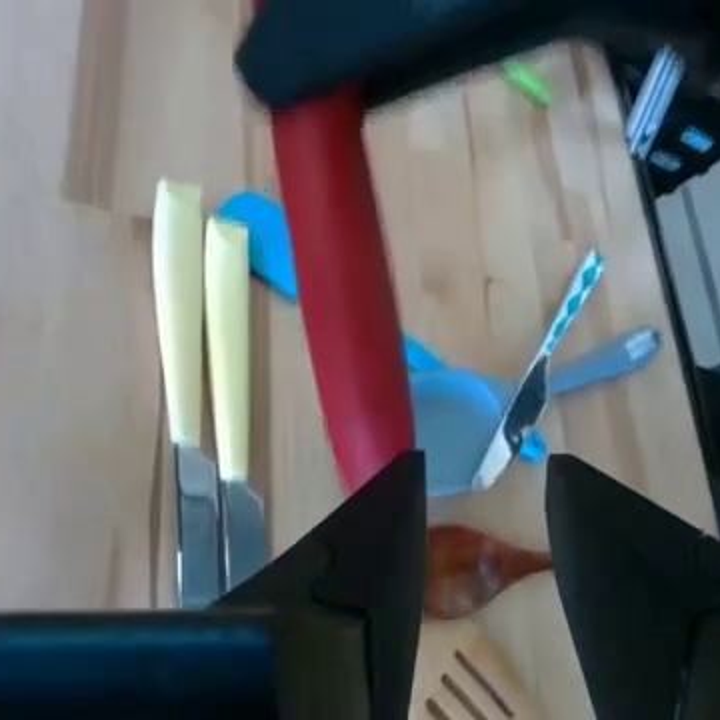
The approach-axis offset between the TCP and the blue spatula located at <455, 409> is 7.4 in.
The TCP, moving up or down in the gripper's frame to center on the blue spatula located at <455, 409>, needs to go 2.8 in down.
